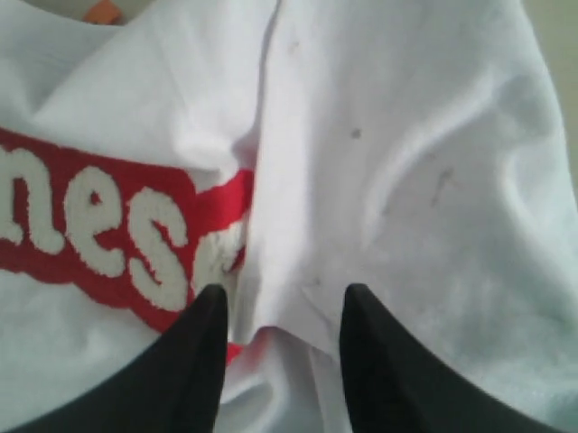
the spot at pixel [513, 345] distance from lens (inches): 5.5
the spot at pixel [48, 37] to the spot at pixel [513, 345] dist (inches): 8.4
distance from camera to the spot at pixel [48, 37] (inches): 7.6
